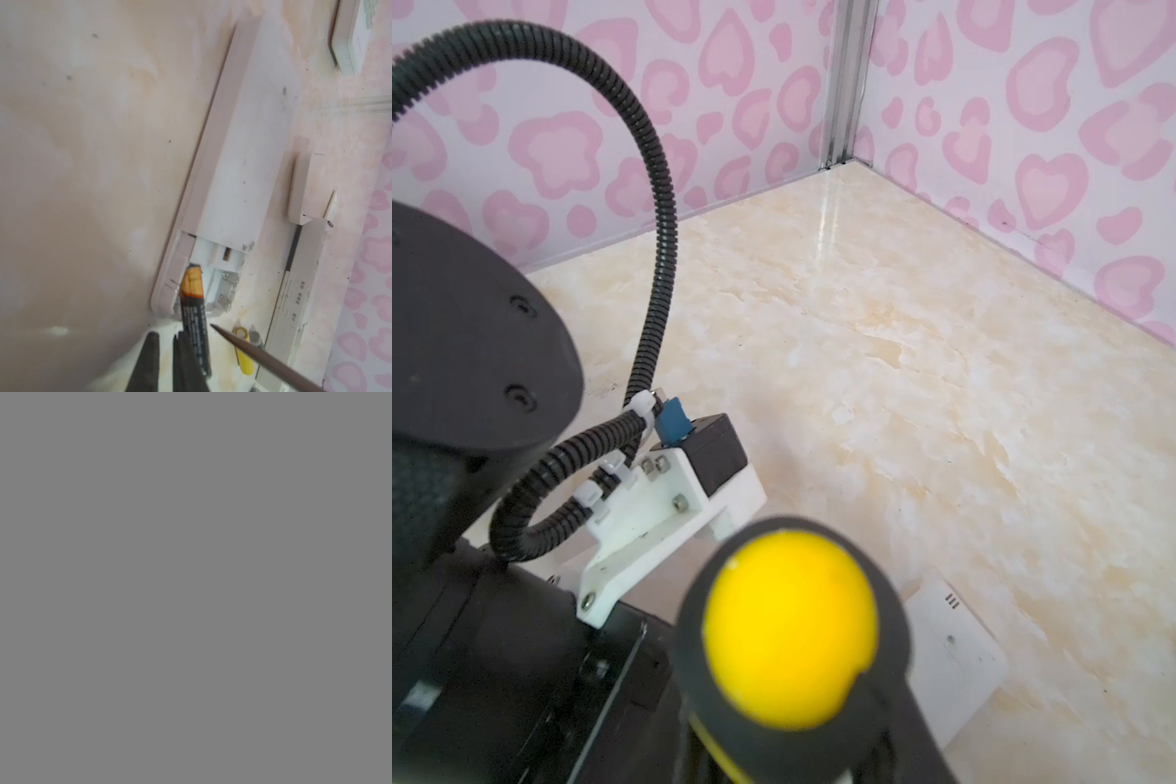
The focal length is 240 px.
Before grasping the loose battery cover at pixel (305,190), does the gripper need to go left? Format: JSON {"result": false}
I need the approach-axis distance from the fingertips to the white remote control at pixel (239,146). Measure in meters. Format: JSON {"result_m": 0.037}
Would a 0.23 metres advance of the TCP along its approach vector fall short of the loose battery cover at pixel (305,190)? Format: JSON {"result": false}
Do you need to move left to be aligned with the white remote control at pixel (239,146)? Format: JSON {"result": false}
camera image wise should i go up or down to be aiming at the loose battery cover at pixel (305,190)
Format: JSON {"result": "up"}
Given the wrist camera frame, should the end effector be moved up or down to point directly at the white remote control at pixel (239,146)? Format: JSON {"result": "up"}
